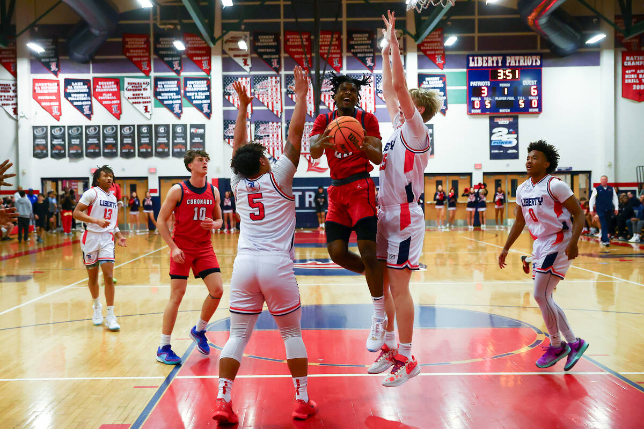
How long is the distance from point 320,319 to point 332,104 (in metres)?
16.2

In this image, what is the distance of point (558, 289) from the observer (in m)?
7.39

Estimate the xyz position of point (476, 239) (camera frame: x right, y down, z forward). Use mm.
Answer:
(4824, 797, 15398)

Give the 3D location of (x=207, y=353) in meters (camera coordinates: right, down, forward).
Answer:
(-1.03, 1.26, 4.47)

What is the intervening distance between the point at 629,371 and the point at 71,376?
446 cm

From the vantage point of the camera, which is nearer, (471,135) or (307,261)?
(307,261)

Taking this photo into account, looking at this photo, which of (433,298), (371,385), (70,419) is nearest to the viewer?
(70,419)

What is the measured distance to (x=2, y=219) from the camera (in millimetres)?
3260

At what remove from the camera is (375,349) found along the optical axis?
12.5ft

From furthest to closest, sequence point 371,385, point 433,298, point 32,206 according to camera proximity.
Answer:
point 32,206, point 433,298, point 371,385

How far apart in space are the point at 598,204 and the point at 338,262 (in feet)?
38.2

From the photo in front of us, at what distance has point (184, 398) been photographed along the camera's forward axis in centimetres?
346

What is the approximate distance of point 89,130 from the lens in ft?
68.2

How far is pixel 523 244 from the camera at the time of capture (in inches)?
535

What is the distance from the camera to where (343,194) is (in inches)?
146

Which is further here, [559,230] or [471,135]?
[471,135]

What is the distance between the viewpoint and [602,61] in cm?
2078

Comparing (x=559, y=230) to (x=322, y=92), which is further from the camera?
(x=322, y=92)

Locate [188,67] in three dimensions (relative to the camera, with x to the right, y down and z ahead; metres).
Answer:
(-5.67, -6.22, 20.86)

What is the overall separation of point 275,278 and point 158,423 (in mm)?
1146

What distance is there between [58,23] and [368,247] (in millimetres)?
22034

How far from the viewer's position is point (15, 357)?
14.6 ft

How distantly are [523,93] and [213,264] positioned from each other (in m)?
19.8
